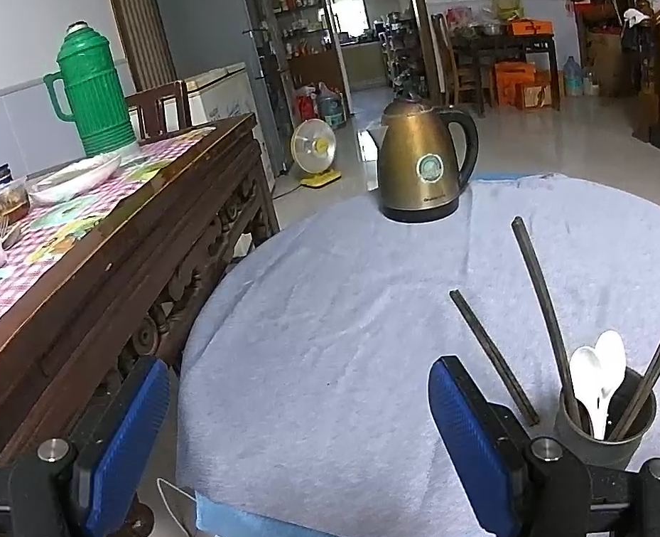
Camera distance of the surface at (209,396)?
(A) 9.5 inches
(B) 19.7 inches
(B)

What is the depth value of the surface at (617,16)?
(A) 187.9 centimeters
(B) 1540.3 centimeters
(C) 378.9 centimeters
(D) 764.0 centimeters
(C)

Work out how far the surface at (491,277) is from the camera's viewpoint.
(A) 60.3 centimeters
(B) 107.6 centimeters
(A)

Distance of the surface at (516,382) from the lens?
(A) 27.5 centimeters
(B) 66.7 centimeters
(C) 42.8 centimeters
(C)

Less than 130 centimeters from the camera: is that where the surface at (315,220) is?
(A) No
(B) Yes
(B)

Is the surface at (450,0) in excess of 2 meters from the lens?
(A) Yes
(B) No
(A)

